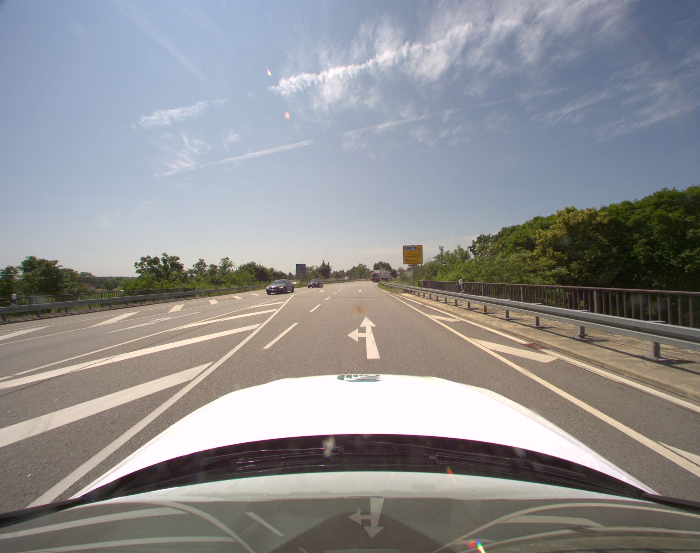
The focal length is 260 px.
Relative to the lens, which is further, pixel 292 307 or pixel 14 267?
pixel 14 267

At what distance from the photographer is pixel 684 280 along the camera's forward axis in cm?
2494

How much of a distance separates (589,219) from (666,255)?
21.0 ft

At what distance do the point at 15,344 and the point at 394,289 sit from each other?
23.1 metres

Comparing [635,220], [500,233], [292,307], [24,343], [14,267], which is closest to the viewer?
[24,343]

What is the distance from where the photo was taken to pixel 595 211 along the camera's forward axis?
27.0m

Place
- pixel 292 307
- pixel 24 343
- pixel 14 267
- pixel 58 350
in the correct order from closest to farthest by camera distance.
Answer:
1. pixel 58 350
2. pixel 24 343
3. pixel 292 307
4. pixel 14 267

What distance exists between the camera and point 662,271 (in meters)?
23.4

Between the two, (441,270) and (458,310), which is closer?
(458,310)

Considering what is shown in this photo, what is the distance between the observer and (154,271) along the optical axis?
33.9m

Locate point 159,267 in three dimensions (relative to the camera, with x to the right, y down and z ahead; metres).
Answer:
(-24.25, -0.91, 32.46)

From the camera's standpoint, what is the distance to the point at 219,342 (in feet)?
20.4

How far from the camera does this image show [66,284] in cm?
3686

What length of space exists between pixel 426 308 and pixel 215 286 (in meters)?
33.3

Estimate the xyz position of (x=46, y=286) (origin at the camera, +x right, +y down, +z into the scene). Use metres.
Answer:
(-39.66, 1.41, 33.69)

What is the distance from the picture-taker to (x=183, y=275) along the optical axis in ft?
136

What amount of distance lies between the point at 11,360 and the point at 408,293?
19.8m

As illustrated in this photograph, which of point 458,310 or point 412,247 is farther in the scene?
point 412,247

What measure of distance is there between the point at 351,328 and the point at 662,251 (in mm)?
31317

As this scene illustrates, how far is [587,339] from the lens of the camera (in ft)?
18.0

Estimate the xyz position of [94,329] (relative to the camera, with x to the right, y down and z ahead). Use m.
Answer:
(-9.06, 1.85, 9.11)

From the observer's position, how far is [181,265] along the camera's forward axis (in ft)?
108

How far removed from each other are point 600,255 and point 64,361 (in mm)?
36182
